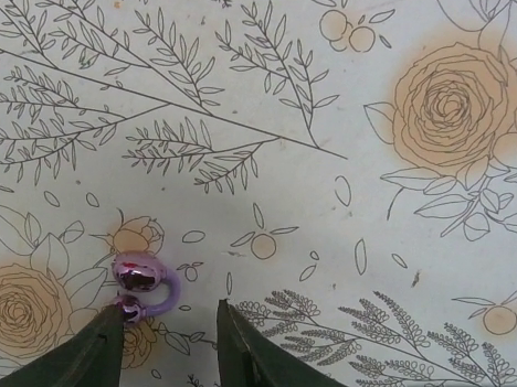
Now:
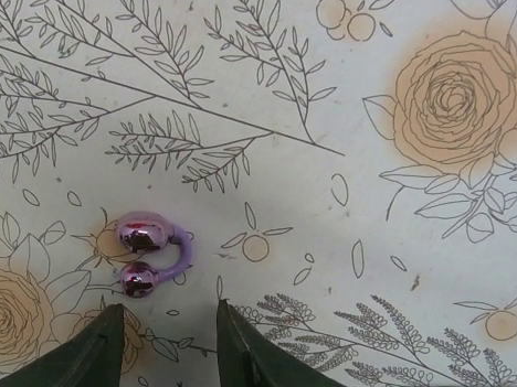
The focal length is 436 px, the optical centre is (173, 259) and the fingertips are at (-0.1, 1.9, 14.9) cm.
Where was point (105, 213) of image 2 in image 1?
[121, 213]
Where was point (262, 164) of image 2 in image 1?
[269, 167]
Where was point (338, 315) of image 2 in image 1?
[342, 310]
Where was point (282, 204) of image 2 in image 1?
[288, 205]
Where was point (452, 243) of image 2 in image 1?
[450, 241]
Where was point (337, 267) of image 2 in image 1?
[341, 264]
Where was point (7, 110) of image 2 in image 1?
[30, 117]
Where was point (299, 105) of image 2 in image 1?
[304, 111]
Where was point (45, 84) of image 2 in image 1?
[67, 93]
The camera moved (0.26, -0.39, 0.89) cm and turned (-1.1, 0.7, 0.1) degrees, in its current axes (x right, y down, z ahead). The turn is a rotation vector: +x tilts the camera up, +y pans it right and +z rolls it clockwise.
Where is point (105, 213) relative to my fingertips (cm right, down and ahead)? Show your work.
Same point in image 1: (121, 213)
Lens distortion: small, but the parallax is too slight for a reliable depth
Depth by eye ≈ 15.1 cm
Right of the camera = (x - centre x) * depth / focal length = (105 - 173) * 15.1 / 436 = -2.4 cm
Down from the camera = (y - centre y) * depth / focal length = (213 - 259) * 15.1 / 436 = -1.6 cm
From the fingertips = (right, down, depth) - fingertips = (-2.4, -1.6, 15.1) - (-0.1, 1.9, 14.9) = (-2.3, -3.5, 0.2) cm
Is that point where the fingertips would close? no
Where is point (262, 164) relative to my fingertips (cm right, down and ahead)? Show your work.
Same point in image 1: (269, 167)
Lens distortion: small
With the camera's turn undone = (269, 167) rotated by (1.1, -0.7, -0.1) degrees = (264, 158)
Disparity in y = 158 - 164 = -6 px, too small to triangulate
Depth by eye ≈ 14.3 cm
Right of the camera = (x - centre x) * depth / focal length = (262 - 173) * 14.3 / 436 = 2.9 cm
Down from the camera = (y - centre y) * depth / focal length = (164 - 259) * 14.3 / 436 = -3.1 cm
From the fingertips = (right, down, depth) - fingertips = (2.9, -3.1, 14.3) - (-0.1, 1.9, 14.9) = (3.0, -5.0, -0.6) cm
Is that point where the fingertips would close? no
